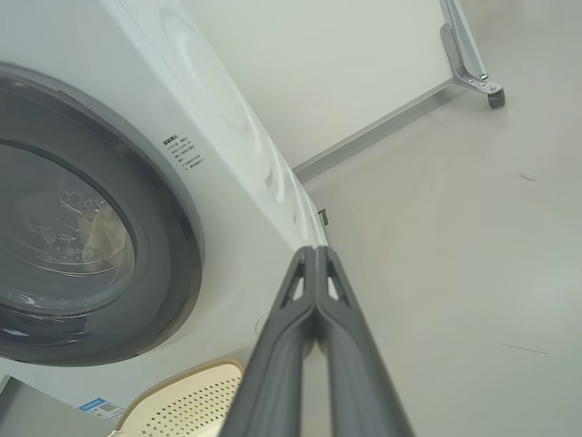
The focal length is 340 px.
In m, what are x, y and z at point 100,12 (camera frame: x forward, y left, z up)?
(0.364, 0.194, 0.209)

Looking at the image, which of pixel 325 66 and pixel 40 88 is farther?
pixel 325 66

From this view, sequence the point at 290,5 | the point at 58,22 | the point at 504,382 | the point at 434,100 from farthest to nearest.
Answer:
1. the point at 434,100
2. the point at 290,5
3. the point at 504,382
4. the point at 58,22

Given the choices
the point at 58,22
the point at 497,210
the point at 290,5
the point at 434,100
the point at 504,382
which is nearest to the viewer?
the point at 58,22

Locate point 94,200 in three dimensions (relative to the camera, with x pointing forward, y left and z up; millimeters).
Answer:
(491, 279, 25)

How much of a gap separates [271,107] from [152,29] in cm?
63.3

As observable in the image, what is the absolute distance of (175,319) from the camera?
0.516m

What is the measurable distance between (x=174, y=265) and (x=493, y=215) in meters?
0.614

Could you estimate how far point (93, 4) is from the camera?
1.182ft

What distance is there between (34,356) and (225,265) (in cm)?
36.3

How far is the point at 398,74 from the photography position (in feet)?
3.440

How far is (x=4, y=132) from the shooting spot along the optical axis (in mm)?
400

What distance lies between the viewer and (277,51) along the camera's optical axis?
996 millimetres

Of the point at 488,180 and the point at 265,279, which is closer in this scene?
the point at 265,279

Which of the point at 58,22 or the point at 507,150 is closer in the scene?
the point at 58,22

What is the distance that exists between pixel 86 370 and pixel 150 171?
1.498ft

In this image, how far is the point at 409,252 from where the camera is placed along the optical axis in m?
0.721

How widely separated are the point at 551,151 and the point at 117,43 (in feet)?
2.699

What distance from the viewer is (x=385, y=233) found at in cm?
80.9

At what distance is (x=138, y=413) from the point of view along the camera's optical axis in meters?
0.590

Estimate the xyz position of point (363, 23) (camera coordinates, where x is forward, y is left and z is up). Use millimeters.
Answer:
(979, -203, 541)

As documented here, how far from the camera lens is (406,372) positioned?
522mm

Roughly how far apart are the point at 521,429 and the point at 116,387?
0.700 metres
